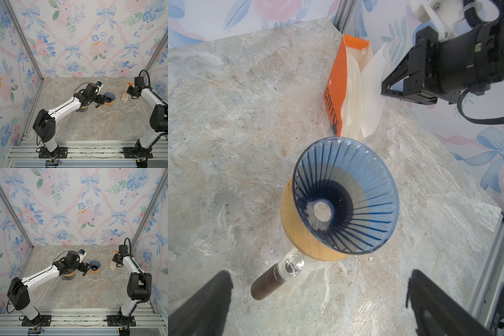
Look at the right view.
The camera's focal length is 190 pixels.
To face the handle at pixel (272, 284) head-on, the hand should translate 5 cm to the left and 9 cm down.
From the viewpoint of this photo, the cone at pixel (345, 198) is 21 cm away.
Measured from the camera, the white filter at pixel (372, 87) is 33 cm away.
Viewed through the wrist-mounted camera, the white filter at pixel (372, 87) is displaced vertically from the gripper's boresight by 6 cm up.
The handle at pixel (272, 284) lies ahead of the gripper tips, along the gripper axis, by 6 cm.
